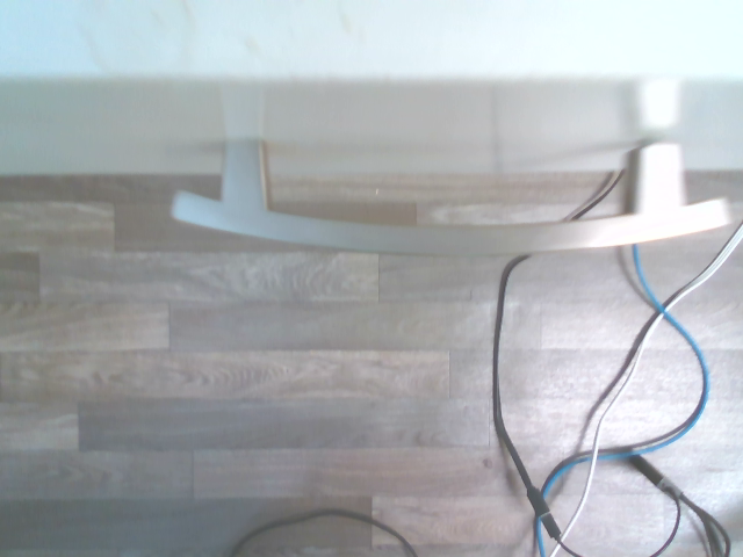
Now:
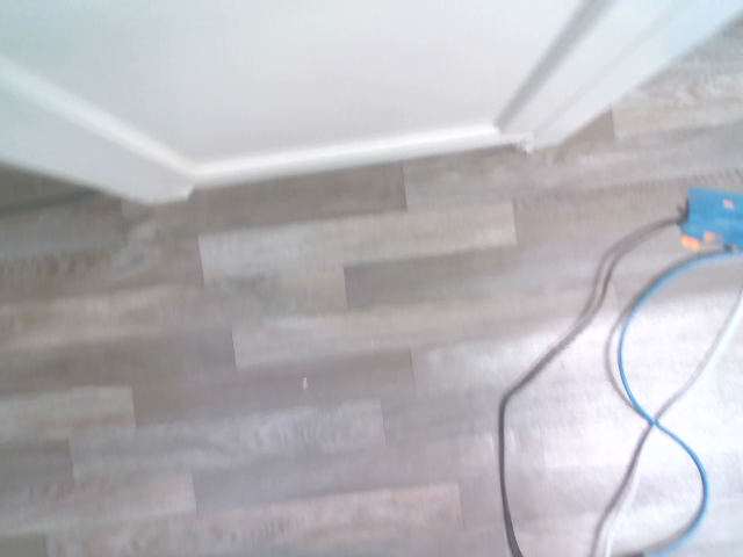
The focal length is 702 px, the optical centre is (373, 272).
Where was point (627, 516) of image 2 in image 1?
[621, 407]
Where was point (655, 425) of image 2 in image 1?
[662, 314]
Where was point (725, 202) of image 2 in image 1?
out of view
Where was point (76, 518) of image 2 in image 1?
[36, 341]
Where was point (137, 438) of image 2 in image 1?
[114, 263]
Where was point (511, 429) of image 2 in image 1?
[511, 302]
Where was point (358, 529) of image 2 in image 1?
[338, 388]
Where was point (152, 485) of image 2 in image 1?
[124, 315]
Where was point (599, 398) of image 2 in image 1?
[607, 280]
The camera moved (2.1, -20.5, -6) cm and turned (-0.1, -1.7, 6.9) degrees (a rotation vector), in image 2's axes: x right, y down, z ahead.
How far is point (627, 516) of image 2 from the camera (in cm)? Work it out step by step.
In image 1: (621, 407)
Lens distortion: small
Corrected for the turn = (621, 407) rotated by (0.1, 1.7, -6.9) degrees = (659, 375)
Disparity in y = 375 - 516 = -141 px
Pixels from centre = 375 - 272 = 103 px
Depth = (focal length * move down - pixels from centre * move ahead) / disparity = (702 * (-20.5) - 103 * (-6)) / (-141) = (-14391 - (-618)) / (-141) = -13773 / (-141) = 97.7 cm
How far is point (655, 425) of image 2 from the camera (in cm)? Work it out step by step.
In image 1: (662, 314)
Lens distortion: small
Corrected for the turn = (662, 314) rotated by (0.1, 1.7, -6.9) degrees = (690, 277)
Disparity in y = 277 - 425 = -148 px
Pixels from centre = 277 - 272 = 5 px
Depth = (focal length * move down - pixels from centre * move ahead) / disparity = (702 * (-20.5) - 5 * (-6)) / (-148) = (-14391 - (-30)) / (-148) = -14361 / (-148) = 97.0 cm
